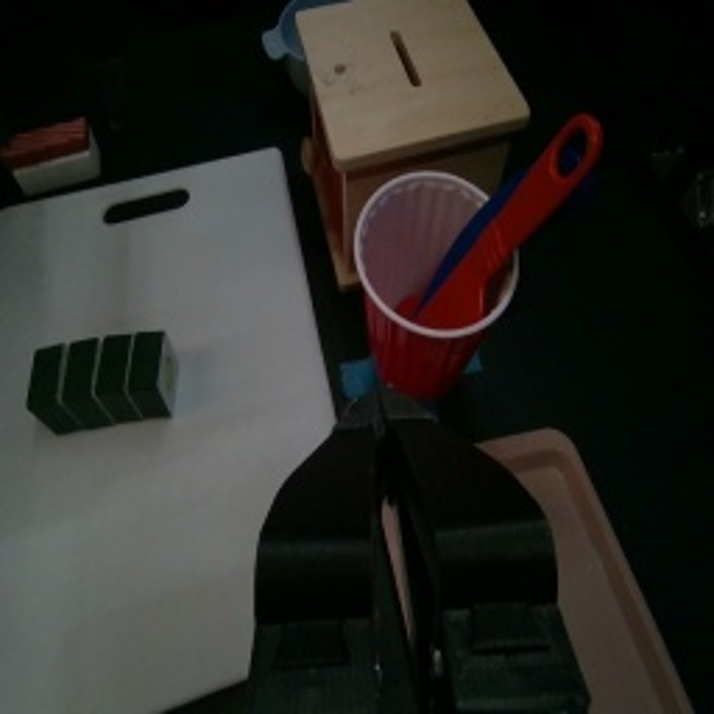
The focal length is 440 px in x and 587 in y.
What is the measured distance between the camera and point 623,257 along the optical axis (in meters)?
0.42

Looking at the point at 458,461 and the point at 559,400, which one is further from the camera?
the point at 559,400

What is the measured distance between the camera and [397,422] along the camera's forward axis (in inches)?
4.39

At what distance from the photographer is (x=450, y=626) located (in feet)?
0.24

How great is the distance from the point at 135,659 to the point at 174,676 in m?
0.03

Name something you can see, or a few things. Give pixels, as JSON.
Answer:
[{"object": "red plastic cup", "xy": [425, 280]}]

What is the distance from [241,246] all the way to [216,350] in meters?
0.09

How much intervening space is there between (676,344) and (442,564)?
40.6 centimetres

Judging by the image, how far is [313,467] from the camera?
0.09 metres

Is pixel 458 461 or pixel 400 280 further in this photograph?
pixel 400 280

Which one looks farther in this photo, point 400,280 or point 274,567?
point 400,280

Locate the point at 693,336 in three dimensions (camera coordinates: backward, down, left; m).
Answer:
(-0.383, -0.012, -0.295)

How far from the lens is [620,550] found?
0.29 metres

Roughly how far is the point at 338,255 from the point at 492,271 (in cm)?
16.9

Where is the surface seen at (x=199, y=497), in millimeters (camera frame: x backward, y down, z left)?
(-311, 76, 114)

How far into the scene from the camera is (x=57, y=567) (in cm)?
29.0

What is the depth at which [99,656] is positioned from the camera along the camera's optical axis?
26.8 cm

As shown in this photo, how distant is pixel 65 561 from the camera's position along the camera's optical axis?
291mm
